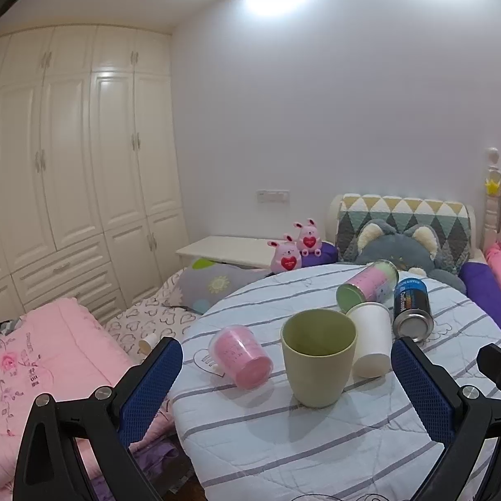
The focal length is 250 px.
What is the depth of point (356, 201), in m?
1.205
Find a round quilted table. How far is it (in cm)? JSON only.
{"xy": [332, 447], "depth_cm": 20.5}
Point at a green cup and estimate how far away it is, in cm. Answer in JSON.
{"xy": [318, 357], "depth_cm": 21.2}
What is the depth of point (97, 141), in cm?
122.9
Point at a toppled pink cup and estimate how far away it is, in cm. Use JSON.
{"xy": [241, 357], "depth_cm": 28.1}
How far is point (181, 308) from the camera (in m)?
1.287
